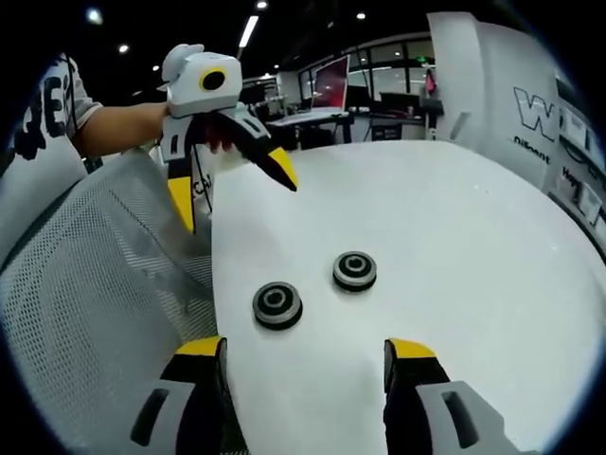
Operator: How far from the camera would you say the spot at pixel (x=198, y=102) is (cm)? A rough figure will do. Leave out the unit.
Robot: 14
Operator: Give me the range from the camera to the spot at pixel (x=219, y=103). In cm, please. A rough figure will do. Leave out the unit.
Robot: 16
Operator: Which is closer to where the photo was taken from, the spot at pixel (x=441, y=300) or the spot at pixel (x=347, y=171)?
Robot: spot at pixel (x=441, y=300)
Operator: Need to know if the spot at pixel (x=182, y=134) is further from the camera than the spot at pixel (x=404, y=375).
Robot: yes
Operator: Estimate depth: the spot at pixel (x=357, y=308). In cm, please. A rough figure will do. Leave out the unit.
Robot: 17
